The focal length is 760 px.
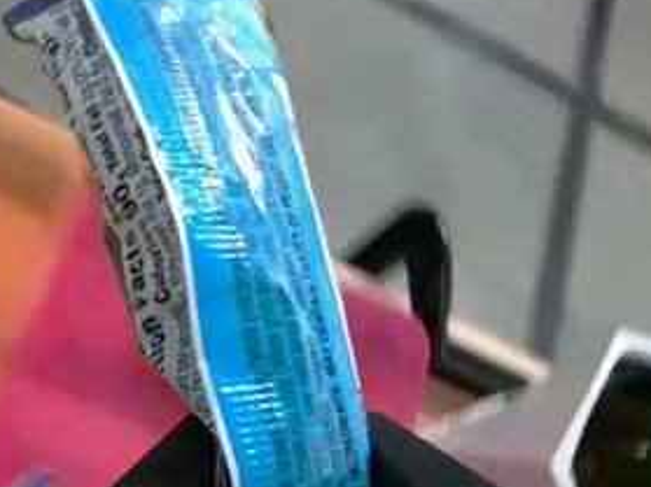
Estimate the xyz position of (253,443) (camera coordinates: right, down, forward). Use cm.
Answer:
(-0.9, 2.4, 8.8)

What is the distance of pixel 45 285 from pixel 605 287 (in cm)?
164.7

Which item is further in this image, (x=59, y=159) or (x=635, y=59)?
(x=635, y=59)

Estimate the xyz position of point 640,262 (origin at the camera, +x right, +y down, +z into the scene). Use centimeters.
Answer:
(73.3, 5.1, 192.4)

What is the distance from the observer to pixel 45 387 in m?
0.366

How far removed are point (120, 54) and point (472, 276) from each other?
161.3 cm

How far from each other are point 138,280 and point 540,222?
180.4cm

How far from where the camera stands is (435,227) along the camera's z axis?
47.3 cm

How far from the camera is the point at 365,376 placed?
408 millimetres

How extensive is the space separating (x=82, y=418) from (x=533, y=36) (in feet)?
6.454

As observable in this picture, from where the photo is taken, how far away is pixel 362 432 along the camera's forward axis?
0.301 feet

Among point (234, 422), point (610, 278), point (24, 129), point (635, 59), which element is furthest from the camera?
point (635, 59)

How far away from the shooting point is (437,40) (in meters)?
1.945

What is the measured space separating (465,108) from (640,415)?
1610 millimetres

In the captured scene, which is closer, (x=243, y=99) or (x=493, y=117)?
(x=243, y=99)

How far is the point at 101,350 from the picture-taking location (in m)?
0.385

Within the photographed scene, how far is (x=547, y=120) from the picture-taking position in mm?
1996

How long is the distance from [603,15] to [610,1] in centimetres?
7.1

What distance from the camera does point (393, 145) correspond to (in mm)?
1741

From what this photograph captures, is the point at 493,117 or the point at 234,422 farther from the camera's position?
the point at 493,117

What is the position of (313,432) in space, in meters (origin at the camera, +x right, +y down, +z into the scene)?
(-0.002, 0.023, 0.091)

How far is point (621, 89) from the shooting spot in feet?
7.135

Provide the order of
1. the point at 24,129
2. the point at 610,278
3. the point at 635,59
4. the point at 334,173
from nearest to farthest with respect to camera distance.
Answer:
1. the point at 24,129
2. the point at 334,173
3. the point at 610,278
4. the point at 635,59
